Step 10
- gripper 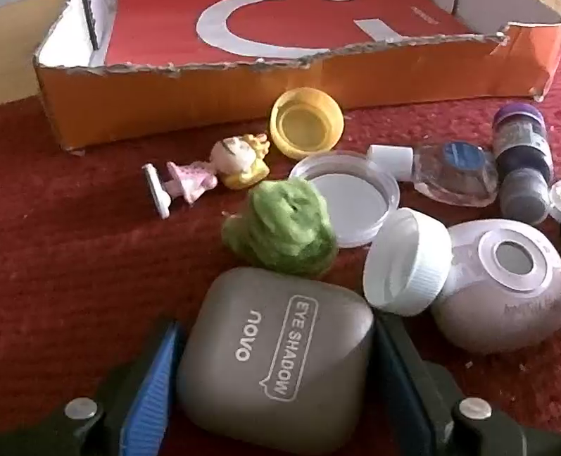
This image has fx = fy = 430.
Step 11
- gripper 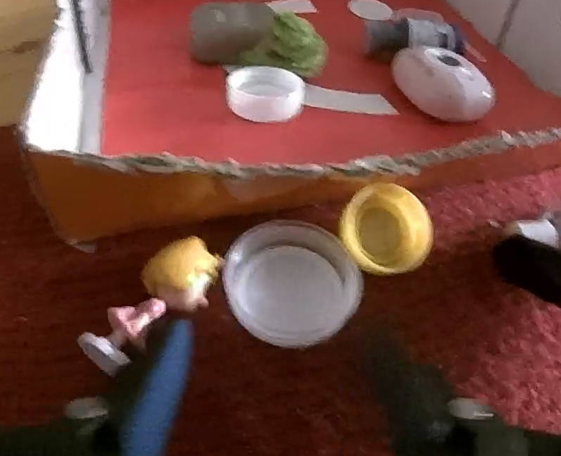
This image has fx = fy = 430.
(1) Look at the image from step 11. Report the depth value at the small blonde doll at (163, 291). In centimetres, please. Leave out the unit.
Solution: 12.3
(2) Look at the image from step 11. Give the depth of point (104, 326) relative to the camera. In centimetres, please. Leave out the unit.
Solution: 12.4
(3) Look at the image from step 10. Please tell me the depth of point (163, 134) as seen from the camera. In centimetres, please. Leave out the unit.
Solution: 19.0
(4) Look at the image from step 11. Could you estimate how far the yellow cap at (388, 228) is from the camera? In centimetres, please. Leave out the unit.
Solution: 14.8
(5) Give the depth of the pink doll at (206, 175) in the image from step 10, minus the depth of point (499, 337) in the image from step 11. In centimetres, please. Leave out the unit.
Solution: 3.0
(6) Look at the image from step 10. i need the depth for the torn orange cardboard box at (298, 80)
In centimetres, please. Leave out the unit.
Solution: 17.9
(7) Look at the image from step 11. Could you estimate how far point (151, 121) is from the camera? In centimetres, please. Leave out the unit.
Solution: 17.7
